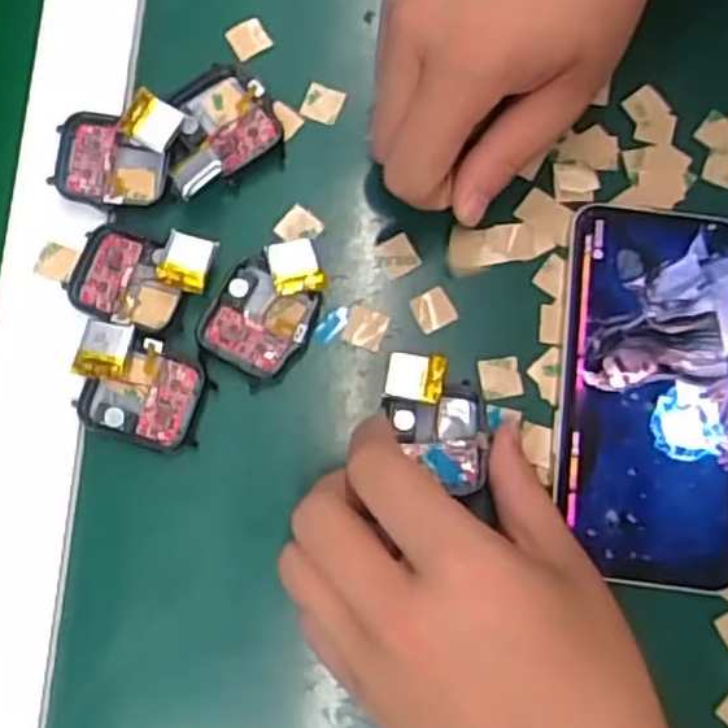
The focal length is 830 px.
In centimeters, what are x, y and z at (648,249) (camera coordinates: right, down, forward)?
(11.3, -4.5, 33.4)

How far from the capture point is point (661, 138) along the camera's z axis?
353 mm

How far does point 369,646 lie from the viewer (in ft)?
0.822

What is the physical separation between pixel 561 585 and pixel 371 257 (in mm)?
149

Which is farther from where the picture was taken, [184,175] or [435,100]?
[184,175]

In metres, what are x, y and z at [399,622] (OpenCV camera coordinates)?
(0.010, 0.076, 0.243)

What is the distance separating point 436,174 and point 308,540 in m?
0.135

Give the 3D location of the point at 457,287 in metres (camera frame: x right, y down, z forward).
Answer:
(0.037, -0.031, 0.334)

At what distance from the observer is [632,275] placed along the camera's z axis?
0.332 meters

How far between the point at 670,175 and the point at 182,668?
74.7cm

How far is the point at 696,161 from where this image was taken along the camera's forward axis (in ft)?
1.155

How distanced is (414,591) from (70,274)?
0.185 meters

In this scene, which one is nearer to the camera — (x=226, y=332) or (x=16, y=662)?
(x=226, y=332)

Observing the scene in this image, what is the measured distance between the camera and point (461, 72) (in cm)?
27.7

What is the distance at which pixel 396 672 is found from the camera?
0.811 feet

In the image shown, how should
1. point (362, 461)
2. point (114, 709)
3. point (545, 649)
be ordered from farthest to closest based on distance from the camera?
point (114, 709) > point (362, 461) > point (545, 649)

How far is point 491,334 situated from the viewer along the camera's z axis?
33.1 cm

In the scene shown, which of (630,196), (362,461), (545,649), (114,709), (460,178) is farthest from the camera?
(114,709)

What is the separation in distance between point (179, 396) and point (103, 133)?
0.111 metres

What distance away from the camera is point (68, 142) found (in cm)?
33.1

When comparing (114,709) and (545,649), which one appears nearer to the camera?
(545,649)

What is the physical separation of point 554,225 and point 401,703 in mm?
195

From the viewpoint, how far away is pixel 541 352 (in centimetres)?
33.0
